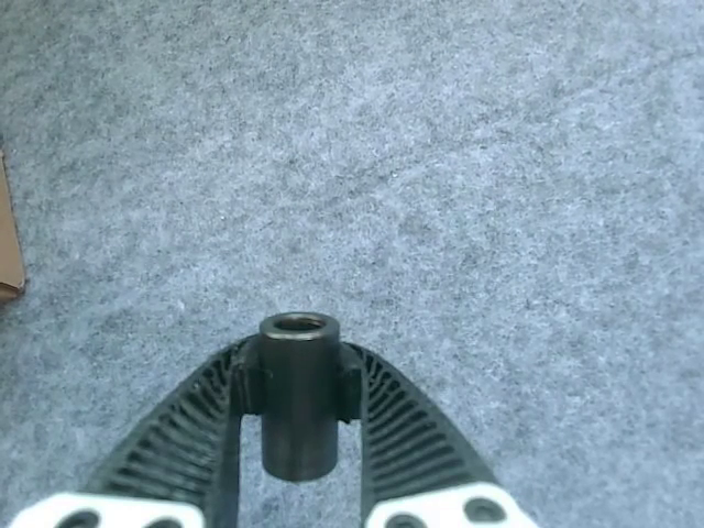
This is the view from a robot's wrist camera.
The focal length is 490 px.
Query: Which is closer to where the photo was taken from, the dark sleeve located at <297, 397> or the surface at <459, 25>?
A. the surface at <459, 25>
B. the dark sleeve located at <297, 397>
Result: B. the dark sleeve located at <297, 397>
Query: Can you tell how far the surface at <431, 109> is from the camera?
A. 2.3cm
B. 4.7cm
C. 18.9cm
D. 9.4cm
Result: C. 18.9cm
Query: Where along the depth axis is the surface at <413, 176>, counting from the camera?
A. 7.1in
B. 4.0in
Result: A. 7.1in
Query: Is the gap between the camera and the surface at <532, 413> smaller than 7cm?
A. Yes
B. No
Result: B. No
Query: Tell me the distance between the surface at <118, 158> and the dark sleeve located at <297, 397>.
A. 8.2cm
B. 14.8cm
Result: B. 14.8cm
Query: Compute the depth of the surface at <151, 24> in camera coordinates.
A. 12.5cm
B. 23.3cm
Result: B. 23.3cm
